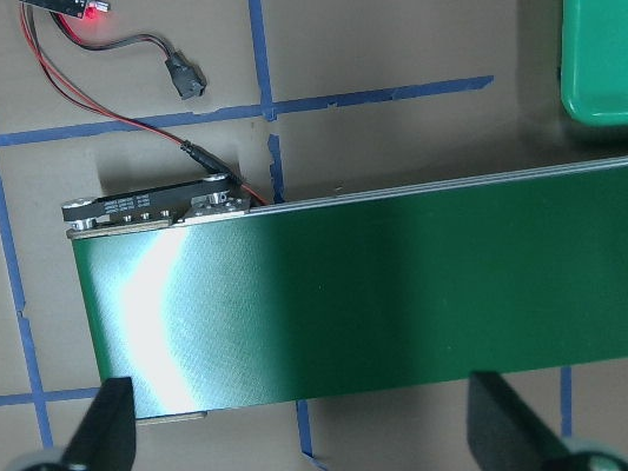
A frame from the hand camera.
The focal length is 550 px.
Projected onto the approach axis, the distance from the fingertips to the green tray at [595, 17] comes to 29.8 cm.
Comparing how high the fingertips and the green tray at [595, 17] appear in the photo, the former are lower.
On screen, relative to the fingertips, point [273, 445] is lower.
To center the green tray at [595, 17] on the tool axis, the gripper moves 25.8 cm to the right and 16.4 cm up.
